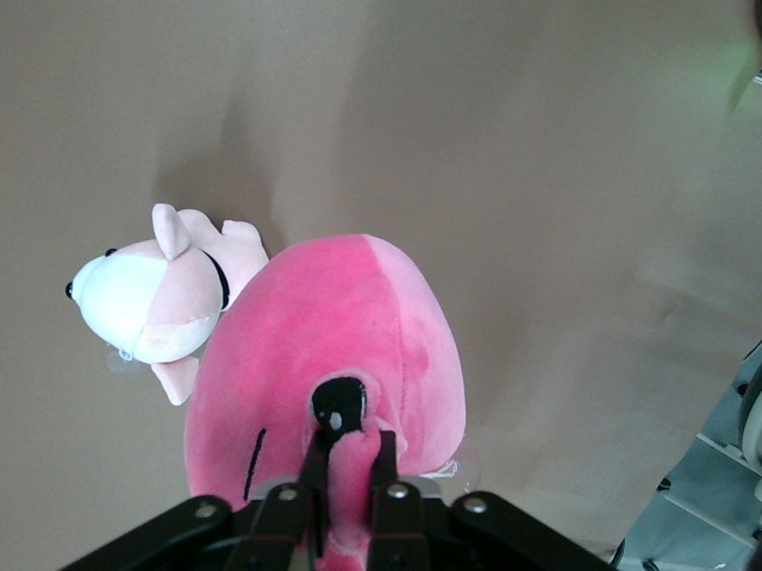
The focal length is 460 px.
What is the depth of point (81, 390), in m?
0.551
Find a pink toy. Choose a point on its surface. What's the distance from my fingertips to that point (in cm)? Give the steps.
Where the fingertips would meet: pixel (353, 455), depth ≈ 16.4 cm
Pink toy: pixel (342, 306), depth ≈ 18.3 cm
Ahead = object depth - fingertip depth = 18.3 - 16.4 = 1.9 cm
Right of the fingertips ≈ -0.6 cm
Down from the fingertips ≈ -5.2 cm
Straight-line distance = √(ahead² + right² + down²) = √(1.9² + (-0.6)² + (-5.2)²) = 5.6 cm
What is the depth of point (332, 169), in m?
0.492
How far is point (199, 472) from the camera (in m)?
0.174
